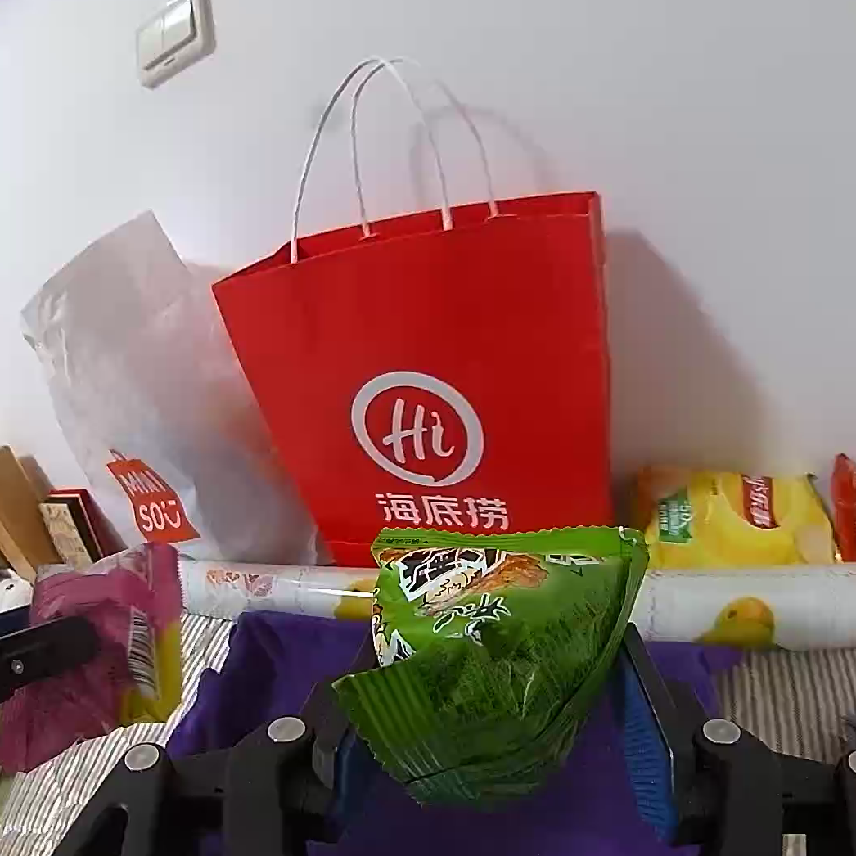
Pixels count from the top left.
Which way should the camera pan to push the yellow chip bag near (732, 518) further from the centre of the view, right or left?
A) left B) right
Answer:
A
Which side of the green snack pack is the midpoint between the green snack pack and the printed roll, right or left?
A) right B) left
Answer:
A
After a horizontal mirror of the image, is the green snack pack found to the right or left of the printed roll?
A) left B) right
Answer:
B
